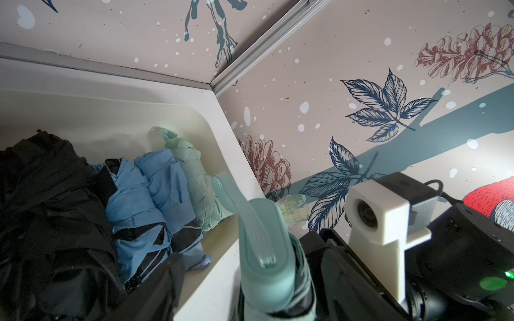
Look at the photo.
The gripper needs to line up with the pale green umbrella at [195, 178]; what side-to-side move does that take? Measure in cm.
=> To line the gripper up with the pale green umbrella at [195, 178], it needs to move 10.4 cm left.
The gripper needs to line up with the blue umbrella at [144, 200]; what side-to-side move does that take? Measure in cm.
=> To line the gripper up with the blue umbrella at [144, 200], it needs to move 14.0 cm left.
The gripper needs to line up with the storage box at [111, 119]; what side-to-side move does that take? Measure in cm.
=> To line the gripper up with the storage box at [111, 119], it needs to move 21.0 cm left.
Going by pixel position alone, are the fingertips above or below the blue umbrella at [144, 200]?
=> The fingertips appear below the blue umbrella at [144, 200] in the image.
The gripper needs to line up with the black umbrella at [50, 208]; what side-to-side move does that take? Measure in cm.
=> To line the gripper up with the black umbrella at [50, 208], it needs to move 17.9 cm left.
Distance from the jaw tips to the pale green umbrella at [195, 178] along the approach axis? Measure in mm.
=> Counting only the direction the gripper points, the pale green umbrella at [195, 178] is ahead of the jaw tips by 206 mm.
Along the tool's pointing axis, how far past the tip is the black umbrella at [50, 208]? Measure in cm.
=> Along the gripper's pointing direction, the black umbrella at [50, 208] lies ahead of the fingertips by 6.0 cm.
